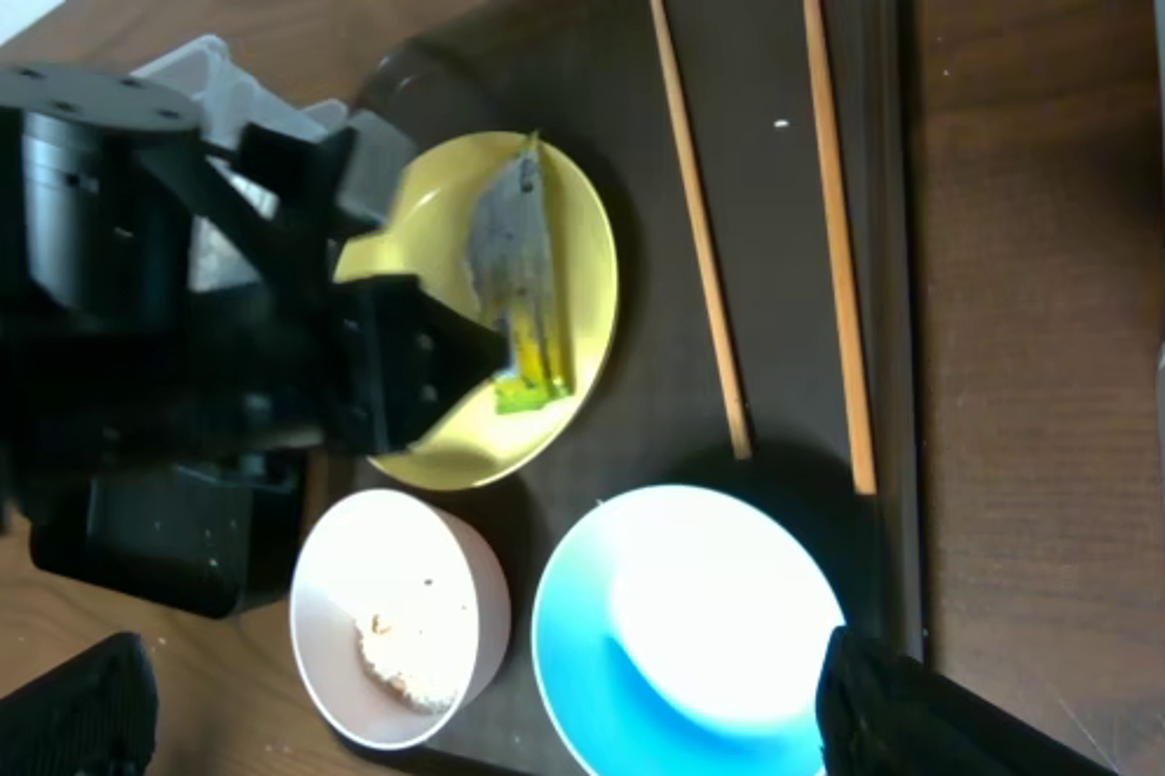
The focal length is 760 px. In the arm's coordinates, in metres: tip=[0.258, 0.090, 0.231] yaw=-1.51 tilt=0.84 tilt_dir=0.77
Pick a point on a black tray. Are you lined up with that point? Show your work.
Black tray: at (542, 66)
Where the gripper would land if lowered vertically: (828, 606)
Gap right in the image ≈ -0.124 m
Gap up in the image ≈ 0.267 m
Image right, in the arm's axes = (cos(yaw), sin(yaw)) = (cos(-1.51), sin(-1.51)) = (0.061, -0.998)
Image up, in the arm's axes = (-sin(yaw), cos(yaw)) = (0.998, 0.061)
Move = gap right × image right + gap up × image up = -0.124 × (0.061, -0.998) + 0.267 × (0.998, 0.061) = (0.259, 0.140) m
Goal = tip + move = (0.258, 0.090) + (0.259, 0.140) = (0.517, 0.230) m
Length of the move = √(0.259² + 0.140²) = 0.294 m
Lined up (within 0.02 m)? 0.294 ≥ 0.02, so no
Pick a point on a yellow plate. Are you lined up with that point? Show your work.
Yellow plate: at (481, 444)
Where the gripper would land if lowered vertically: (828, 606)
Gap right in the image ≈ -0.166 m
Gap up in the image ≈ 0.072 m
Image right, in the arm's axes = (cos(yaw), sin(yaw)) = (cos(-1.51), sin(-1.51)) = (0.061, -0.998)
Image up, in the arm's axes = (-sin(yaw), cos(yaw)) = (0.998, 0.061)
Move = gap right × image right + gap up × image up = -0.166 × (0.061, -0.998) + 0.072 × (0.998, 0.061) = (0.062, 0.170) m
Goal = tip + move = (0.258, 0.090) + (0.062, 0.170) = (0.320, 0.260) m
Length of the move = √(0.062² + 0.170²) = 0.181 m
Lined up (within 0.02 m)? 0.181 ≥ 0.02, so no
